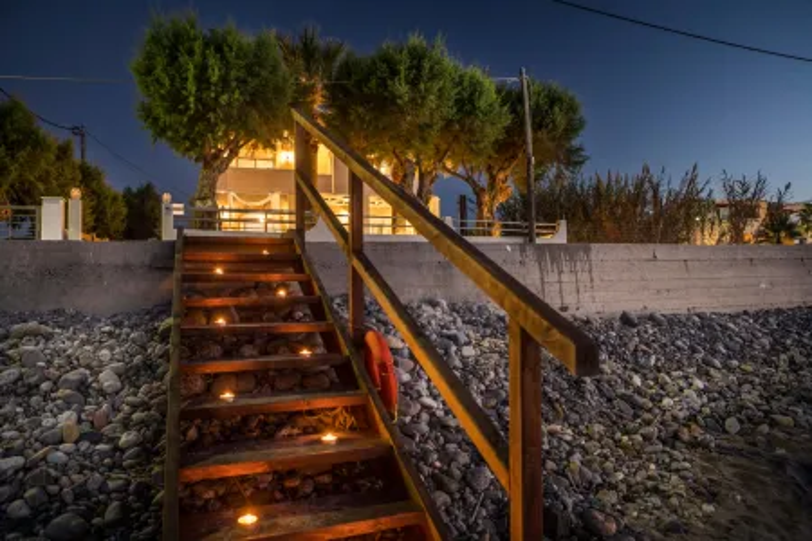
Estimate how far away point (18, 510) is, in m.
2.707
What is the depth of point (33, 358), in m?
4.148
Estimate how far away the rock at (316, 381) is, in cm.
320.1
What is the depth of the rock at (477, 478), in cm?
388.8
